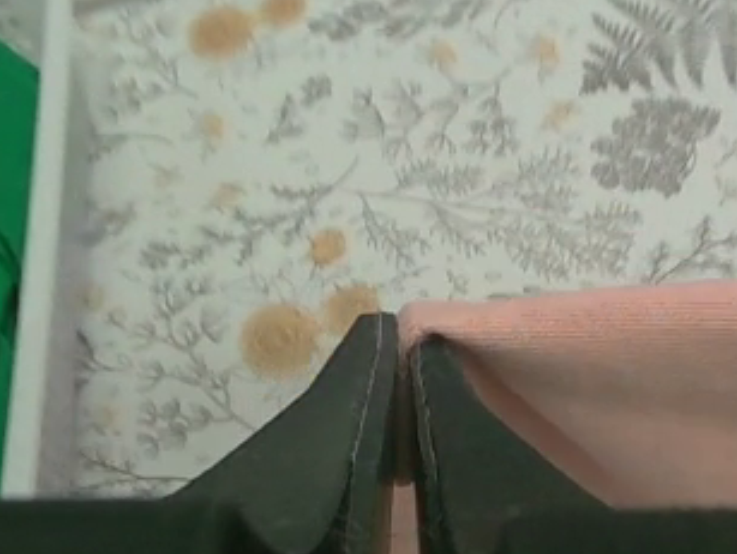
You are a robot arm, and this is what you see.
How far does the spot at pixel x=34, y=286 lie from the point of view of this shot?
39.6cm

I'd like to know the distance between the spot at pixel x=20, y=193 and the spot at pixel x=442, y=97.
22.8cm

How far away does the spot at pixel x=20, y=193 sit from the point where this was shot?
42.5cm

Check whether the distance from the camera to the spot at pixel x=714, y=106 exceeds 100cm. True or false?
False

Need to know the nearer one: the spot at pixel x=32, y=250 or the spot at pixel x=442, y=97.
The spot at pixel x=32, y=250

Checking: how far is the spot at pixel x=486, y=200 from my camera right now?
49.2cm

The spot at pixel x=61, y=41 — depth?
44.3cm

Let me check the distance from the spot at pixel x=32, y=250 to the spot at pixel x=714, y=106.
34.7cm

